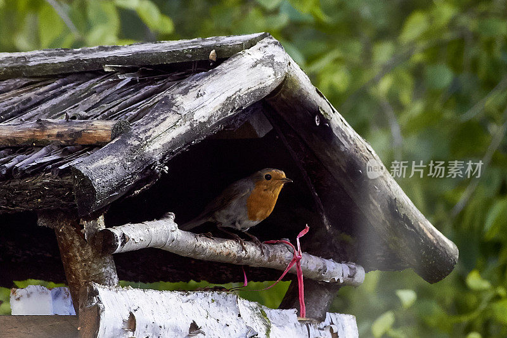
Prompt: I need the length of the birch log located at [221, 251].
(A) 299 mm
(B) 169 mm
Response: A

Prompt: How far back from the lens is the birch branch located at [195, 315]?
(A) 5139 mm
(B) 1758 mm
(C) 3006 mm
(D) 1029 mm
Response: D

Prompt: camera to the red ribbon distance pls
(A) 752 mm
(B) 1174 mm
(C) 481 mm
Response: B

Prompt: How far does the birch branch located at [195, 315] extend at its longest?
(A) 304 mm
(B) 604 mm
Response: A

